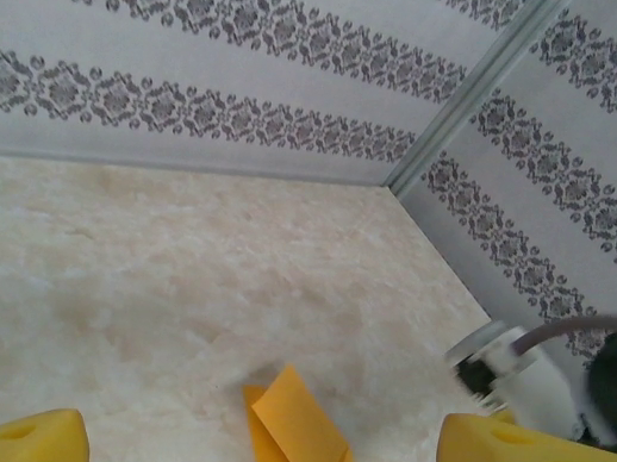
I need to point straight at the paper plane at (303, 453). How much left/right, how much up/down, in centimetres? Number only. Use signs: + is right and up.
(3.5, -24.4)

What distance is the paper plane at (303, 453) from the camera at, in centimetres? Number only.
39.5

